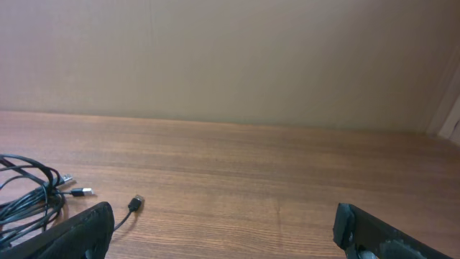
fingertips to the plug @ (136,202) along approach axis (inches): 7.7
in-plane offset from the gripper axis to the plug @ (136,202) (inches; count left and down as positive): (5.4, 6.8)
